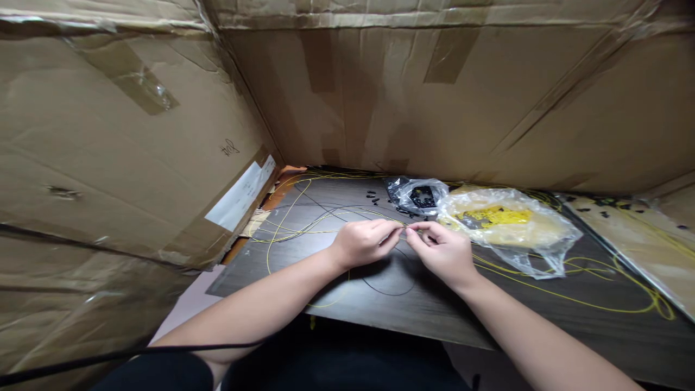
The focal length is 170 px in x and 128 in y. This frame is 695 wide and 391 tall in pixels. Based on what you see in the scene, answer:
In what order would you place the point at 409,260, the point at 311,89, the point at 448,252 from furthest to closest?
the point at 311,89
the point at 409,260
the point at 448,252

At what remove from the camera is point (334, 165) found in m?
0.592

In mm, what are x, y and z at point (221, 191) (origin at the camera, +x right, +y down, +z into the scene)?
(-255, -11, 334)

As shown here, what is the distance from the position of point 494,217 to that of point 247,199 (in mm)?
604

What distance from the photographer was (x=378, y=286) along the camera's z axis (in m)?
0.295

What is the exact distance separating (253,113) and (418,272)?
58.6 cm

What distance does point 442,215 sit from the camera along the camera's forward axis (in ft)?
1.306

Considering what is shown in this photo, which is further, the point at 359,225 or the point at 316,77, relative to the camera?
the point at 316,77

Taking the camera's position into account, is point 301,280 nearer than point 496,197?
Yes

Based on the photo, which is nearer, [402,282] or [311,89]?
[402,282]

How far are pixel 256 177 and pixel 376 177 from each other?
0.344 m

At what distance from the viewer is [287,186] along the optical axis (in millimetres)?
531

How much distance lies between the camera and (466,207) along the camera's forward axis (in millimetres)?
419

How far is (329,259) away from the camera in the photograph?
10.54 inches

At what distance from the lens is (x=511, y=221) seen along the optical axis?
408 mm

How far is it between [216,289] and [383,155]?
538 millimetres

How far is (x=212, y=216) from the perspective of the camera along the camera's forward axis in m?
0.321

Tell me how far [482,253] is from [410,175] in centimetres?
32.0

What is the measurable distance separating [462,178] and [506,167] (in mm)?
100

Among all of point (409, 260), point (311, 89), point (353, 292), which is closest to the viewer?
point (353, 292)

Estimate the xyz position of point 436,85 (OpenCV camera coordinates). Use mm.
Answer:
(158, -273, 319)

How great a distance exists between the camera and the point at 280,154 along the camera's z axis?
55.7 centimetres

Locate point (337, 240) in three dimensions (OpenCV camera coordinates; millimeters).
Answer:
(-23, 99, 284)
